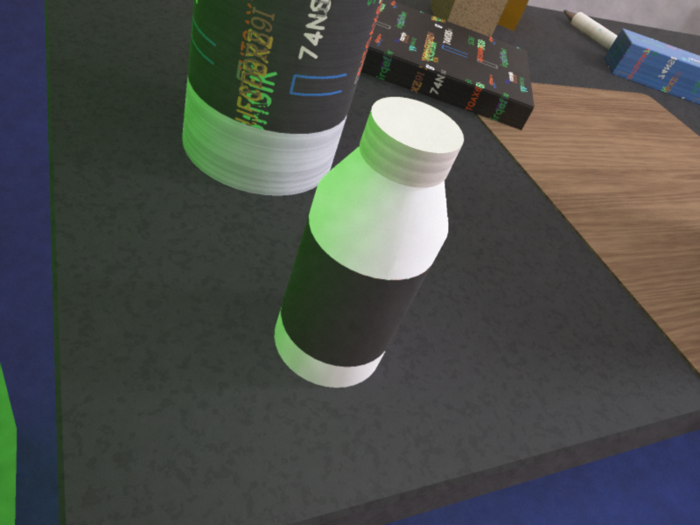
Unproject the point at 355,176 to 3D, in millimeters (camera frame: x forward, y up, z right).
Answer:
(177, 27, 2)

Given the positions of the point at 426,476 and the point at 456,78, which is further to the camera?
the point at 456,78

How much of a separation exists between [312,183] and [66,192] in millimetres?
125

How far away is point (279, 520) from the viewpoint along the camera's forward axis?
0.188 m

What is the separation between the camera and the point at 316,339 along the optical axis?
8.37 inches

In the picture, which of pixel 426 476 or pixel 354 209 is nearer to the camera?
pixel 354 209

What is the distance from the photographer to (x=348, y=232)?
0.178 meters

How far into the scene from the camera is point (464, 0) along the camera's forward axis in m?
0.540

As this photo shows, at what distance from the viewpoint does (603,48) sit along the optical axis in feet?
2.221

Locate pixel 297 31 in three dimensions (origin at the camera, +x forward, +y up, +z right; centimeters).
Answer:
(24.4, 10.0, -2.3)

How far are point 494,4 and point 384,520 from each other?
496 mm

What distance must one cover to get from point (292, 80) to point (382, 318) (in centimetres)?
12.5

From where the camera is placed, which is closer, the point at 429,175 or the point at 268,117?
the point at 429,175

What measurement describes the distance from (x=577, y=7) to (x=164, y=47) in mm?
2873

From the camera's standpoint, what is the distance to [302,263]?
0.203 m

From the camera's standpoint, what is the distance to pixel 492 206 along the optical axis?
361mm

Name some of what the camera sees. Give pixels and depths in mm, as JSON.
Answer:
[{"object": "book", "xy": [451, 64], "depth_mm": 449}]

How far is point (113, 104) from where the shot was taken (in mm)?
325
